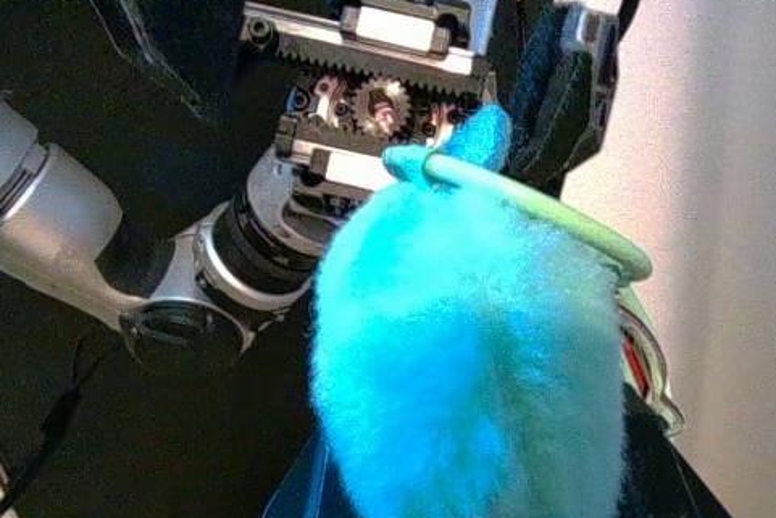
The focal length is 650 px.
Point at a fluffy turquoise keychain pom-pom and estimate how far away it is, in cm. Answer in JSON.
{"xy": [462, 460], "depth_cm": 6.3}
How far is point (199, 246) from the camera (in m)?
0.31
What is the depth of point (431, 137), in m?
0.15
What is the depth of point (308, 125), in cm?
15.2
